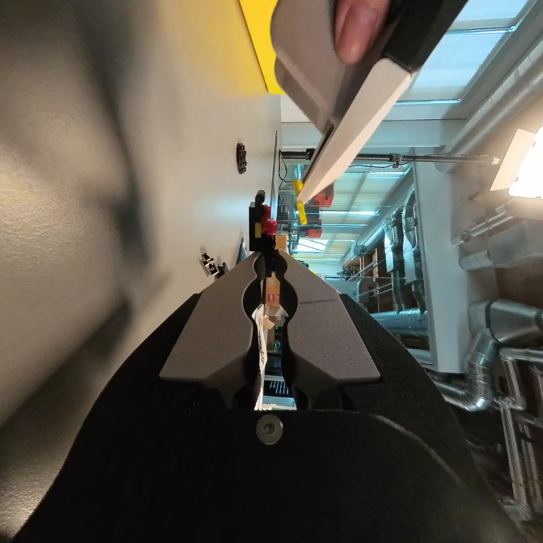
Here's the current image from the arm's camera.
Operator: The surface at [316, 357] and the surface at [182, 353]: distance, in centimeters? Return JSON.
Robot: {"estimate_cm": 4.2}
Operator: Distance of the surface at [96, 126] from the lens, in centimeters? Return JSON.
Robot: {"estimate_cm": 7.7}
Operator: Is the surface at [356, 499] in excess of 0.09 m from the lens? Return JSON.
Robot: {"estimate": false}
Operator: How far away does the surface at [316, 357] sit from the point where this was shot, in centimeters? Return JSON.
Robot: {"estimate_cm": 7.0}
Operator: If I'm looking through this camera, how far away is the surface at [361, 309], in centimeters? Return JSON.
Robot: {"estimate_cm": 8.8}
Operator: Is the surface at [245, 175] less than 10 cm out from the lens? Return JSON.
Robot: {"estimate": false}
